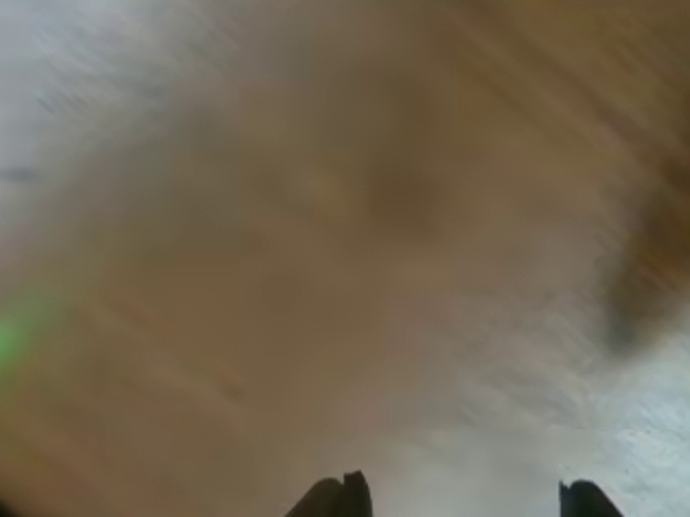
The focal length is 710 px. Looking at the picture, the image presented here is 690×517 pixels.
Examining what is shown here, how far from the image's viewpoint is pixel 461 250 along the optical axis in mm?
101

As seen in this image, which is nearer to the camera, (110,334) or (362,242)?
(362,242)

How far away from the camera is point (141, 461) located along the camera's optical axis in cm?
18.8

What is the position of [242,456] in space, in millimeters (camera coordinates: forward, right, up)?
(163, -22, -44)

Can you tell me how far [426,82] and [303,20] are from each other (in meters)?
0.018

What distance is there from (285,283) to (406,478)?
47 millimetres

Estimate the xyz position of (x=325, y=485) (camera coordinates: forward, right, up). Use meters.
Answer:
(0.090, -0.002, -0.028)

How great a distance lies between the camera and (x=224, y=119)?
0.110 metres

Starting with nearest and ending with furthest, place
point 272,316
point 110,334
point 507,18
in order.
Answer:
point 507,18
point 272,316
point 110,334

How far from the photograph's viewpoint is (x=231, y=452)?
0.164 meters

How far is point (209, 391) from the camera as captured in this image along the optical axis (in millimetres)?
154

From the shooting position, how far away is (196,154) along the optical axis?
0.383ft

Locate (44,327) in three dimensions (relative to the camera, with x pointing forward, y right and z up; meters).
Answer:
(0.172, -0.067, -0.016)

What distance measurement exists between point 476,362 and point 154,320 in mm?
69

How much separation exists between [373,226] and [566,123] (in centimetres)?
3.4

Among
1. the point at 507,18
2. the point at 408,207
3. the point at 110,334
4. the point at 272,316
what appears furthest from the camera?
the point at 110,334

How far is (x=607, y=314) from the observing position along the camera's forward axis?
0.095 metres

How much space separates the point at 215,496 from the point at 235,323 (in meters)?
0.065

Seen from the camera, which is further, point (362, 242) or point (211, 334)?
point (211, 334)

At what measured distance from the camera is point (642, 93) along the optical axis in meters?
0.076

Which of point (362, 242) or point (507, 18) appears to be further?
point (362, 242)

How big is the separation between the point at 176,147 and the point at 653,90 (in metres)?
0.074

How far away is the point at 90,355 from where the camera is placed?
0.169m
